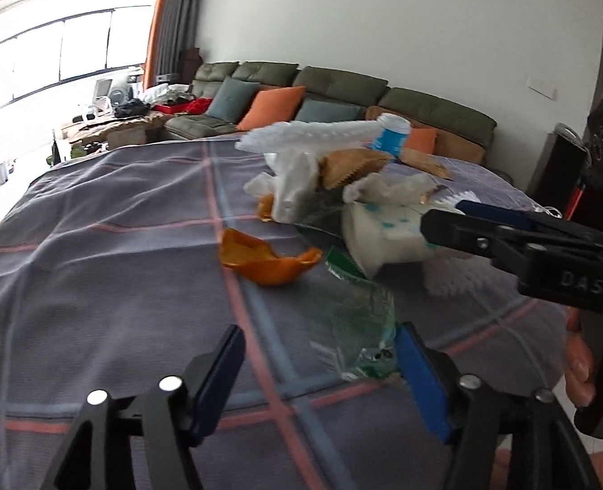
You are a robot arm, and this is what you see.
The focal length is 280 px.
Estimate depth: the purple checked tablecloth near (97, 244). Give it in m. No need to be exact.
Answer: 0.14 metres.
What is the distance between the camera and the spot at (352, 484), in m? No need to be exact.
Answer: 0.07 metres.
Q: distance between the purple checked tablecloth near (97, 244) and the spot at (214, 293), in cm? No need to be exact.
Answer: 9 centimetres.
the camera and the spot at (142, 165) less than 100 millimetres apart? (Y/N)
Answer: N.
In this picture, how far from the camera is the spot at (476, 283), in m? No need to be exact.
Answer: 0.17 metres.
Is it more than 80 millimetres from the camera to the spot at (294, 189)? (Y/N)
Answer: Y.
